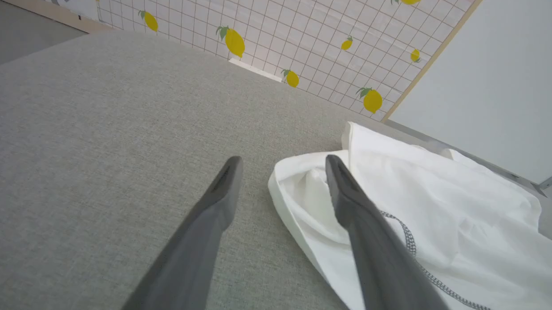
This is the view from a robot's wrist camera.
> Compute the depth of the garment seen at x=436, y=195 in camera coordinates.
Its depth is about 22 centimeters.
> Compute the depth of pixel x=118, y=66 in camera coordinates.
Its depth is about 26 centimeters.
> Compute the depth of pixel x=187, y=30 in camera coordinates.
Its depth is about 82 centimeters.
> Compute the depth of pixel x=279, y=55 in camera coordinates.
Its depth is about 83 centimeters.
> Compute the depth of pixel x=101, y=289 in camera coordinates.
Its depth is about 12 centimeters.
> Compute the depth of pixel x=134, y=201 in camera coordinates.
Its depth is about 16 centimeters.
